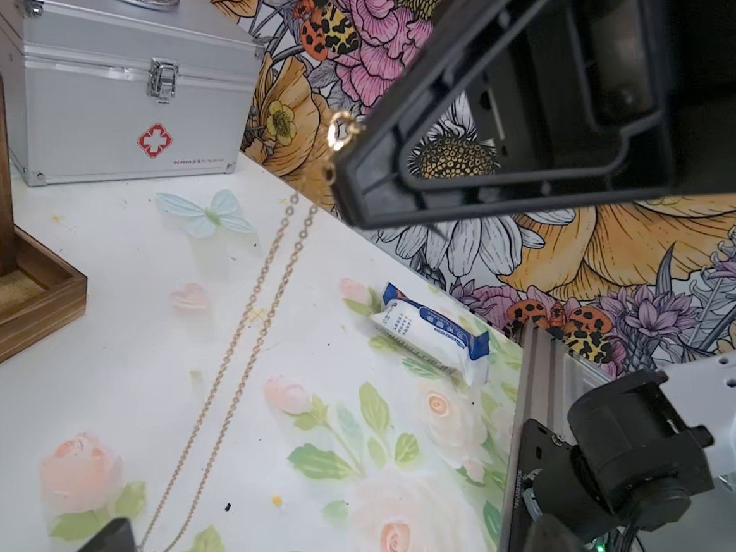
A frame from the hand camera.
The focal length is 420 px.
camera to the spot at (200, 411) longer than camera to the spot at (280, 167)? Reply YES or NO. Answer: NO
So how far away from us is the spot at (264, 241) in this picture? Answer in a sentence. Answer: The spot at (264, 241) lies at roughly 51 centimeters from the camera.
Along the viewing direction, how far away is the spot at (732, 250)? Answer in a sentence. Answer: The camera is separated from the spot at (732, 250) by 55 centimeters.
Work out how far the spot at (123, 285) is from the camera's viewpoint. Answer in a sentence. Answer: The spot at (123, 285) sits 37 centimeters from the camera.
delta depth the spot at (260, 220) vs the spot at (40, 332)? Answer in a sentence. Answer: Depth-wise, the spot at (260, 220) exceeds the spot at (40, 332) by 25 centimeters.
